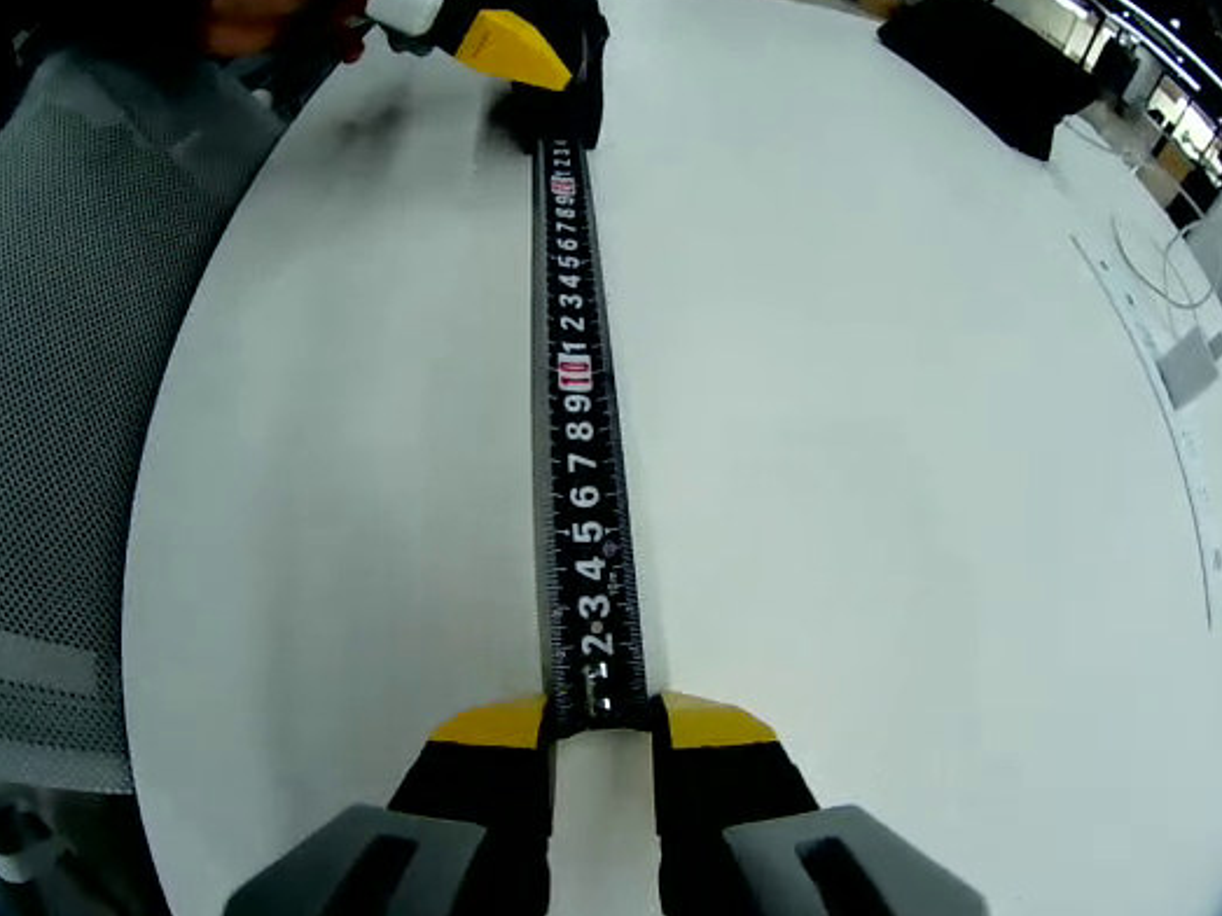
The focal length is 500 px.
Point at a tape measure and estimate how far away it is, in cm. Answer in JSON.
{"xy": [587, 578], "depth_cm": 12.6}
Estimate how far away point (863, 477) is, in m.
0.146
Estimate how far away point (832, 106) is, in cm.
24.0
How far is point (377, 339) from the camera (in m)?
0.171
